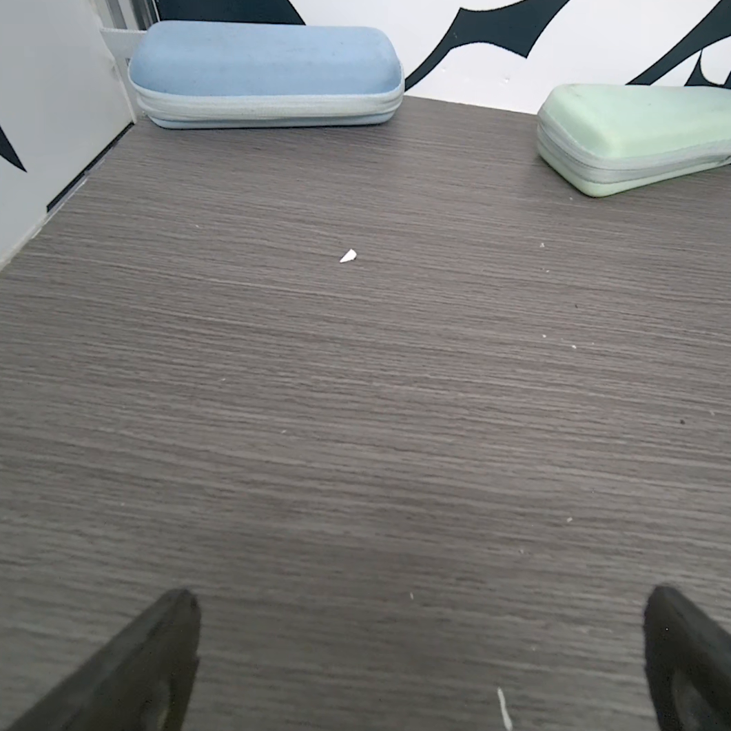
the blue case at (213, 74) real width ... 7.3 cm
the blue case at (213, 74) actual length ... 19.0 cm
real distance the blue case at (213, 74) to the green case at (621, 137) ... 27.3 cm
